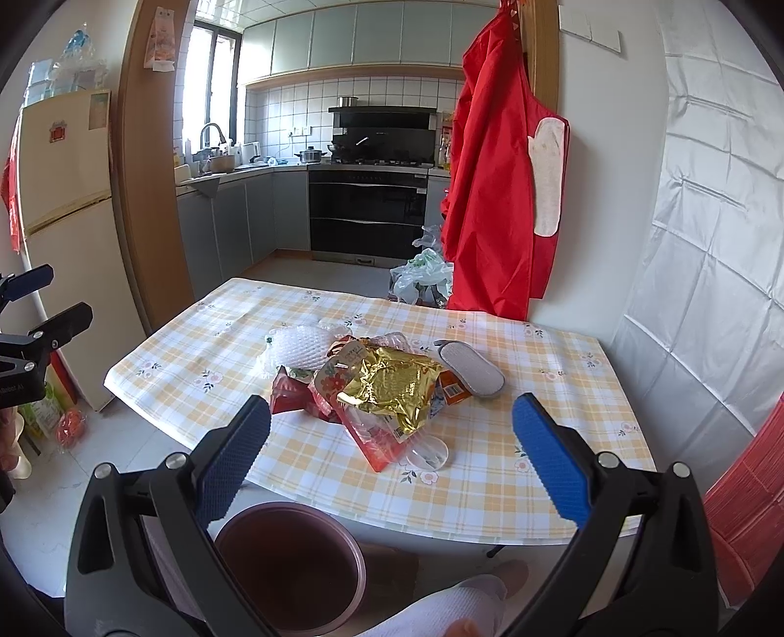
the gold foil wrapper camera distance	40 centimeters.
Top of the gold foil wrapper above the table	14 centimeters.
